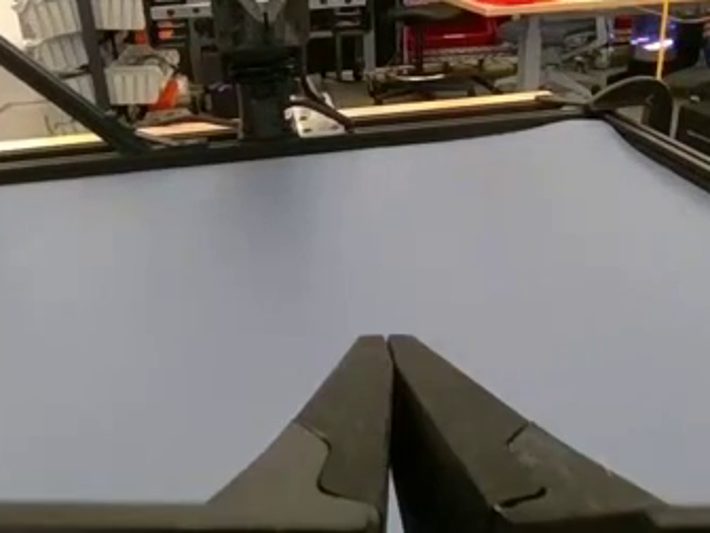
**Question:** For the point at column 275, row 316 and the point at column 590, row 13, whose distance to the camera is larger?
A. the point at column 275, row 316
B. the point at column 590, row 13
**Answer:** B

**Question:** Given the point at column 651, row 204 and the point at column 506, row 140, return the one farther from the camera.
A. the point at column 651, row 204
B. the point at column 506, row 140
**Answer:** B

**Question:** So how far away from us is the point at column 206, row 445 in this picture?
A. 1838 mm
B. 1047 mm
C. 596 mm
D. 340 mm
**Answer:** D

**Question:** How far off is the point at column 106, row 341 from whoever took this picture?
A. 4161 mm
B. 408 mm
C. 1918 mm
D. 884 mm
**Answer:** B

**Question:** Based on this photo, what's the distance between the point at column 651, row 204 and the point at column 590, row 13?
A. 1936 mm
B. 7206 mm
C. 3735 mm
**Answer:** A

**Question:** Please tell me the depth of the point at column 77, row 9 as seen from the camera.
A. 1392 mm
B. 2299 mm
C. 6272 mm
D. 3797 mm
**Answer:** B

**Question:** In the actual world, the point at column 77, row 9 is how far from the point at column 106, row 341?
A. 1198 mm
B. 2270 mm
**Answer:** B

